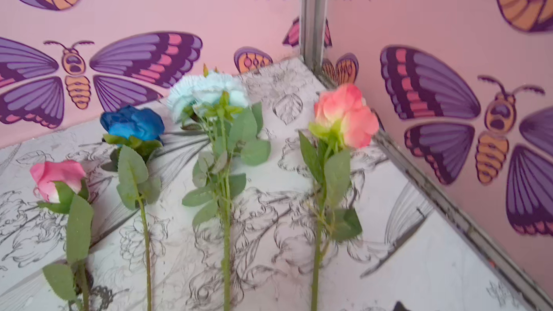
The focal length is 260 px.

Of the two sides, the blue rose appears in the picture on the left.
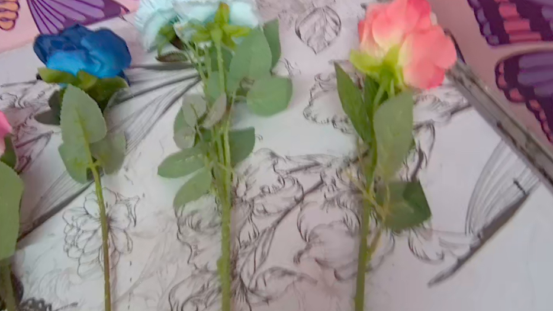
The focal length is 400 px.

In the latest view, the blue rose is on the left.
